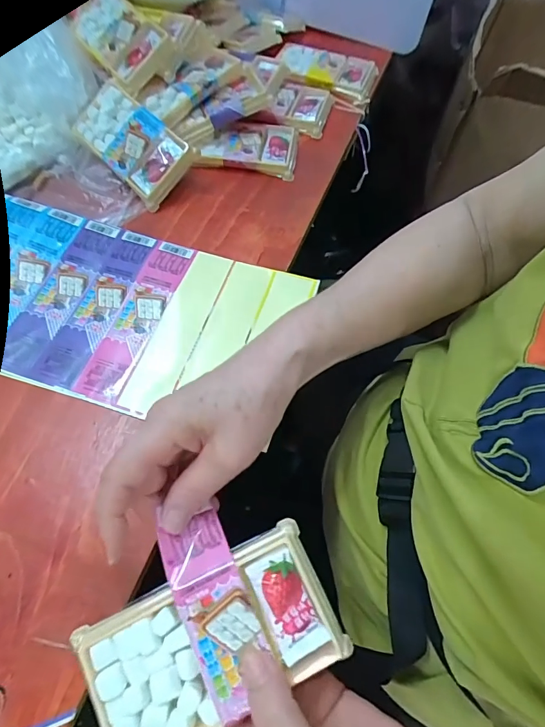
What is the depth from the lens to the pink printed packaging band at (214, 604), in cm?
22.9
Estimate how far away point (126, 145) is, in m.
0.421
